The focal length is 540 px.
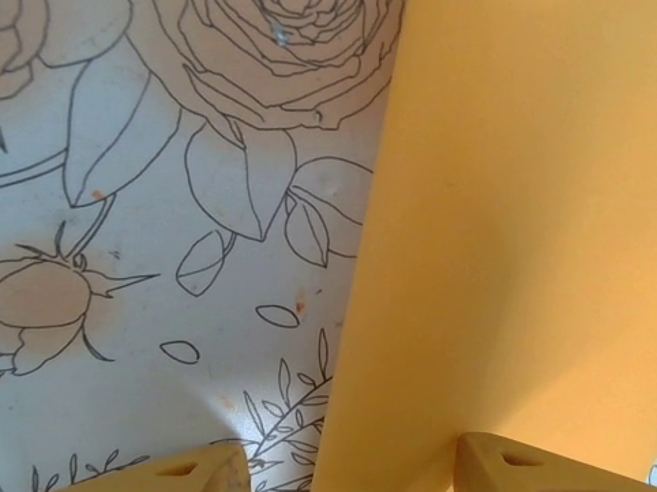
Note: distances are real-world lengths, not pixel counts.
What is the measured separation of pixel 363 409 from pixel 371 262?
0.026 meters

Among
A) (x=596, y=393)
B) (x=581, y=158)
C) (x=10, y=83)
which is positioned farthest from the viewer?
(x=596, y=393)

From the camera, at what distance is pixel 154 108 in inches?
2.72

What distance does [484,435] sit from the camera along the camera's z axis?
0.087 m

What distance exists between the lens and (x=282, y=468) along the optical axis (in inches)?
3.72

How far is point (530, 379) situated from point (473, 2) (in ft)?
0.214

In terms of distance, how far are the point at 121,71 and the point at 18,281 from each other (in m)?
0.031

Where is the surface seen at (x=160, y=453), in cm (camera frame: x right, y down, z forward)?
(-2.7, 3.4, 8.6)

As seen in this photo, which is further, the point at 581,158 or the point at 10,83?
the point at 581,158

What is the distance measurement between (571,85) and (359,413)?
0.203 feet

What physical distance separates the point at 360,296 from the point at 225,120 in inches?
1.32

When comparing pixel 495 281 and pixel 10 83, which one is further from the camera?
pixel 495 281

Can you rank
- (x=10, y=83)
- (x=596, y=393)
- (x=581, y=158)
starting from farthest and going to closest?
(x=596, y=393) → (x=581, y=158) → (x=10, y=83)

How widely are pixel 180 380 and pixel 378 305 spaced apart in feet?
0.108

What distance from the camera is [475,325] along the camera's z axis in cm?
8.9

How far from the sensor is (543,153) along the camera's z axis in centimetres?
8.2

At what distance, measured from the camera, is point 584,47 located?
3.06 inches

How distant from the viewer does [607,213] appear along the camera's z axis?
90 millimetres

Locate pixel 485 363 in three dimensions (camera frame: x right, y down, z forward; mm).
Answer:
(27, 20, 92)

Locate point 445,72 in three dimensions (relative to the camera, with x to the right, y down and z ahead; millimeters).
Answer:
(16, -24, 75)

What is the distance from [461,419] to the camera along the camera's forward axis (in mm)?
95

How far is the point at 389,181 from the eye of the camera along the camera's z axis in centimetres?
7.9
